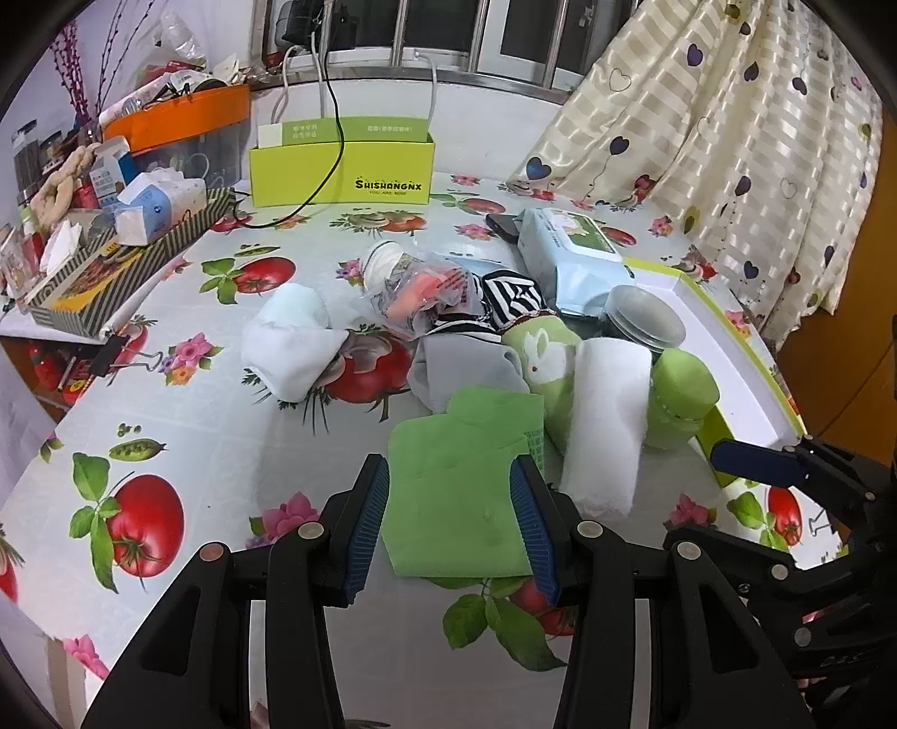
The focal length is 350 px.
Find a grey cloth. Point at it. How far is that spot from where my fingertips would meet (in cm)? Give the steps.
Where the fingertips would meet: pixel (445, 466), depth ≈ 13.1 cm
Grey cloth: pixel (449, 363), depth ≈ 19.7 cm
Forward = object depth − fingertip depth = 19.7 − 13.1 = 6.6 cm
Right of the fingertips ≈ 0.2 cm
Down from the fingertips ≈ -4.2 cm
Total distance = √(forward² + right² + down²) = √(6.6² + 0.2² + (-4.2)²) = 7.8 cm
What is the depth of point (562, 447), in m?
0.198
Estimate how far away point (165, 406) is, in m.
0.184
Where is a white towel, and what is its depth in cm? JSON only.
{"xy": [611, 381], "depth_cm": 17.4}
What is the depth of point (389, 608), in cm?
13.4
